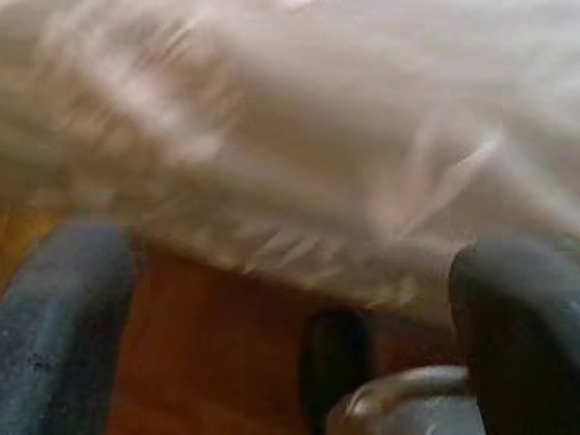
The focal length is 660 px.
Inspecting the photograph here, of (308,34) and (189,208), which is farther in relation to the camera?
(189,208)

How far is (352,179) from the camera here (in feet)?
0.86

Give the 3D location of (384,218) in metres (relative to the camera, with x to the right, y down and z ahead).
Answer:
(0.038, 0.000, 0.269)

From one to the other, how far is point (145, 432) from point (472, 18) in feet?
1.88

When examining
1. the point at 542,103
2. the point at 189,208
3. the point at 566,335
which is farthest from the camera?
the point at 189,208

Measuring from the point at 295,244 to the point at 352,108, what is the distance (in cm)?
7.4

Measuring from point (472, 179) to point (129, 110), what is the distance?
139 millimetres

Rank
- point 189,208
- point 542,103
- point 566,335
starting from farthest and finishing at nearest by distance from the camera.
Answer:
1. point 189,208
2. point 542,103
3. point 566,335

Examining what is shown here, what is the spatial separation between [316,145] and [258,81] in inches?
1.33

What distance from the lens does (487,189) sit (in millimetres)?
254

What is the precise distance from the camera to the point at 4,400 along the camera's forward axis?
5.7cm

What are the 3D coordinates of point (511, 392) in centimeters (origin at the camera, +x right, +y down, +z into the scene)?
(2.8, 2.3, 8.5)

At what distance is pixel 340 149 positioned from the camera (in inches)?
10.12

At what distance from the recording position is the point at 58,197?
1.008ft

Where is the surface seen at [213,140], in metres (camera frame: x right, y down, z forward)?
(-0.032, -0.031, 0.264)

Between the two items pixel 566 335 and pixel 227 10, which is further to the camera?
pixel 227 10

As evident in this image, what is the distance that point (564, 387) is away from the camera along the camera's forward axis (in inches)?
2.80

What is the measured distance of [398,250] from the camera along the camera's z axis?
276mm

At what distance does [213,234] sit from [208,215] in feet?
0.06

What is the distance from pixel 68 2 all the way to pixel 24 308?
0.22 meters

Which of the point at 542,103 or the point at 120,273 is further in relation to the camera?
the point at 542,103

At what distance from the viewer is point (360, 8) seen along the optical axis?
25.0cm

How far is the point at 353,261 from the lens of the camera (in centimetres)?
29.6
